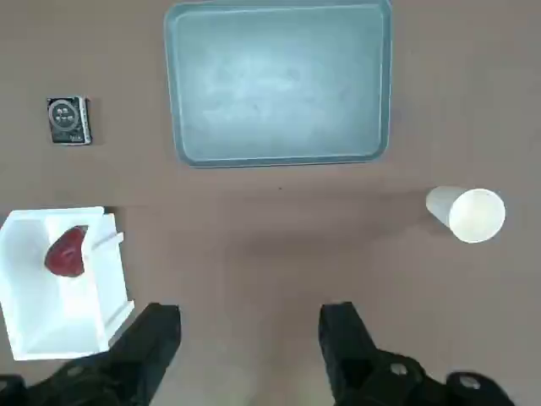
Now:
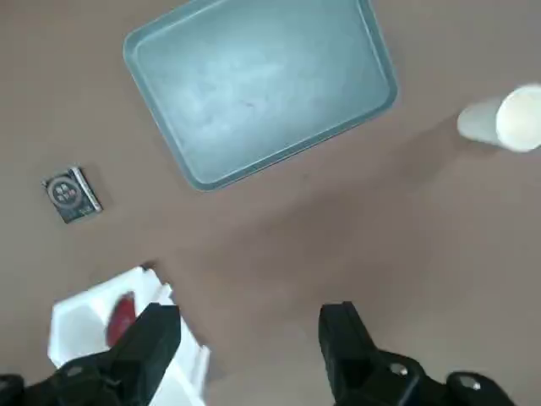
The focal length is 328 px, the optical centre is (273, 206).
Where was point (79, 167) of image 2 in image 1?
[86, 98]
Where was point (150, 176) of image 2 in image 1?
[144, 132]
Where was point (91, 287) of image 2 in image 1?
[52, 208]
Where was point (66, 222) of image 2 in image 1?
[54, 141]
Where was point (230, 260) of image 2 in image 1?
[185, 235]
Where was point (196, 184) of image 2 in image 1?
[182, 157]
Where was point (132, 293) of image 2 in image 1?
[86, 227]
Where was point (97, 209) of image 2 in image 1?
[86, 142]
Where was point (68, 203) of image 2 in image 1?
[63, 126]
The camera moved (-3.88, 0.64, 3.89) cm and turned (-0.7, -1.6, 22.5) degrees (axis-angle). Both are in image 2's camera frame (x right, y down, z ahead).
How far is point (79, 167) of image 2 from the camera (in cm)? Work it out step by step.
Match in image 1: (86, 98)
Lens distortion: small
Without the rotation = (86, 98) rotated by (0.7, 1.6, -22.5) degrees = (70, 173)
Parallax in x = 70 - 79 = -9 px, too small to triangulate
Depth ≈ 50.7 cm
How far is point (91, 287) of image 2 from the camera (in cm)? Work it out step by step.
Match in image 1: (52, 208)
Lens distortion: small
Without the rotation = (52, 208) rotated by (0.7, 1.6, -22.5) degrees = (82, 285)
Parallax in x = 82 - 91 = -9 px, too small to triangulate
Depth ≈ 55.3 cm
